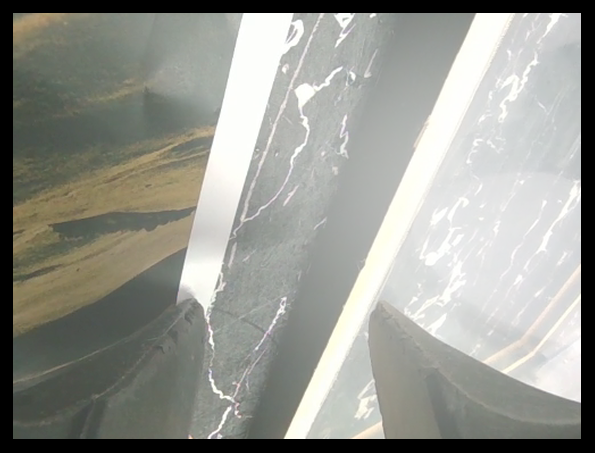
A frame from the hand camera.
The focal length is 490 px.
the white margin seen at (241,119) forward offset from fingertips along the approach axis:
1.3 cm
